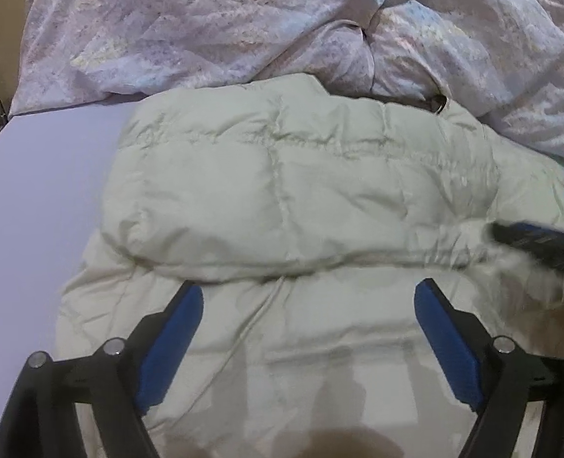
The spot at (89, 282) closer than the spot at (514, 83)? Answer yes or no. yes
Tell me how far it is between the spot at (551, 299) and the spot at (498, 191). Roughly 13.1 centimeters.
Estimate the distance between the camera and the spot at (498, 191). 26.3 centimeters, roughly.
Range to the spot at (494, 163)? I'd say 24.5 centimeters.
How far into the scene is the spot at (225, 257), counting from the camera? It's about 17.6 centimeters away.
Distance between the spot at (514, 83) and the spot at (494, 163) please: Just about 24.5 centimeters.
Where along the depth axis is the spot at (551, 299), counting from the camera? It's roughly 19.8 centimeters from the lens.
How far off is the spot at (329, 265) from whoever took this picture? Around 18.2 centimeters.
